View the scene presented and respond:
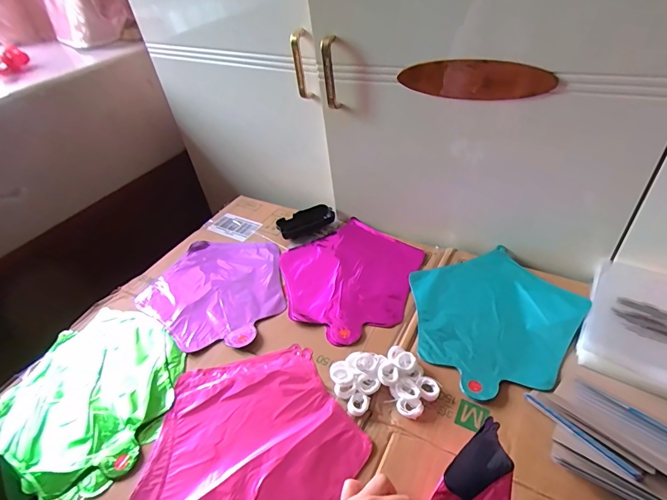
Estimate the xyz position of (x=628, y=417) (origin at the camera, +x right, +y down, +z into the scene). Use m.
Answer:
(0.321, 0.182, 0.421)

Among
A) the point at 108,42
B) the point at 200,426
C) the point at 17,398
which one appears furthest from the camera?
the point at 108,42

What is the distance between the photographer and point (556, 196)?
0.77 meters

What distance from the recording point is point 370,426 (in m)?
0.45

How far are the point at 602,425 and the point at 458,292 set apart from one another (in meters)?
0.24

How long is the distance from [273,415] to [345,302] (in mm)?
197

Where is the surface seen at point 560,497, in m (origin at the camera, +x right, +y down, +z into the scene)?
(0.224, 0.244, 0.382)

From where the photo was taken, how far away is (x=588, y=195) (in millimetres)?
733

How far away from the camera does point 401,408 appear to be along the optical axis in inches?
17.88

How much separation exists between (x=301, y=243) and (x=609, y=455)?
52.8cm

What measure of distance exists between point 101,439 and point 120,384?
0.07m

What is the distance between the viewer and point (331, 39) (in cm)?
56.3

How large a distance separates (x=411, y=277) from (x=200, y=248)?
0.40m

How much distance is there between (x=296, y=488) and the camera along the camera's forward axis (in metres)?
0.41

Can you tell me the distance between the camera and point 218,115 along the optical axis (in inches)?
44.95

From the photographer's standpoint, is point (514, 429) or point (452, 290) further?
point (452, 290)

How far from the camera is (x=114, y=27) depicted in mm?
1110

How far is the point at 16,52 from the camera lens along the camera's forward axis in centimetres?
115.5

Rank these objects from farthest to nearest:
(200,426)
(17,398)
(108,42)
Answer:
(108,42), (17,398), (200,426)

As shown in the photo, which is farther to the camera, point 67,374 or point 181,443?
point 67,374

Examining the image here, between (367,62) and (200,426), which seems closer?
(200,426)

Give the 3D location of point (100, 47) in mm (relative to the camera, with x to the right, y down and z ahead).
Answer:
(-652, -566, 1083)

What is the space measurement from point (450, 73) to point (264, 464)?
1.773 ft
